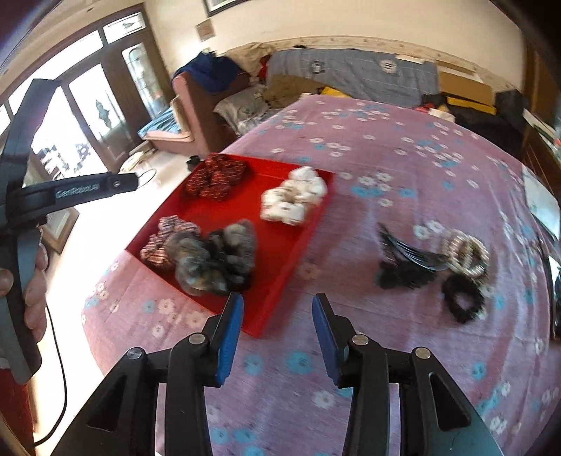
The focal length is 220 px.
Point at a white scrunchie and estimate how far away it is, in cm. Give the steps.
Position in the image: (294, 196)
Endpoints: (267, 220), (322, 178)
Apparent size = √((322 − 267)² + (220 − 178)²) = 69 px
Physical size ≈ 8.8 cm
Depth = focal length × physical size ÷ apparent size = 220 × 8.8 ÷ 69 = 28.1 cm
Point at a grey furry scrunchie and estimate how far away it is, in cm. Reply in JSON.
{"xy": [217, 255], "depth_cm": 22.0}
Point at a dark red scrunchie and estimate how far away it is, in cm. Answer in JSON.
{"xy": [215, 179], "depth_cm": 32.4}
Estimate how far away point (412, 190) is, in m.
0.285
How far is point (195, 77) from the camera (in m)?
1.183
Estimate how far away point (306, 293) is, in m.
0.226
